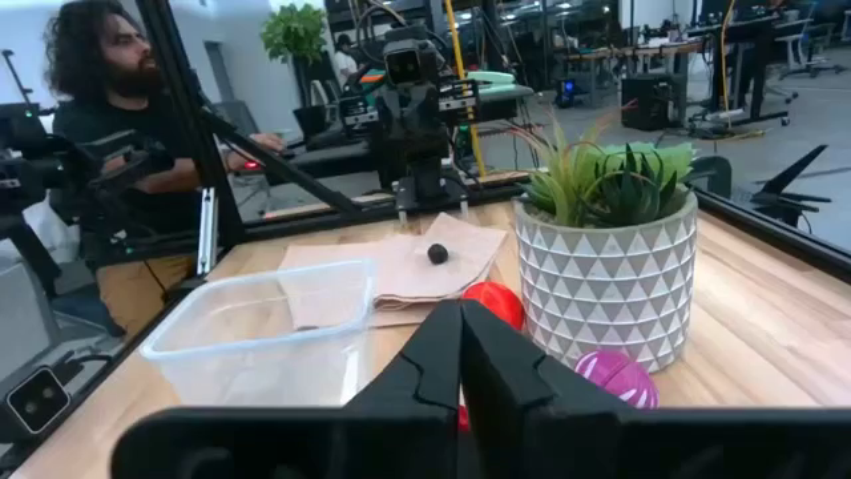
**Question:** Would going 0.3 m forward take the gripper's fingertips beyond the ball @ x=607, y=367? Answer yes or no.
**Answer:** yes

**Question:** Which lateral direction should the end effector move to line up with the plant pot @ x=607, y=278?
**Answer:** right

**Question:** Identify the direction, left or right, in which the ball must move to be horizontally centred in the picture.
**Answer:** left

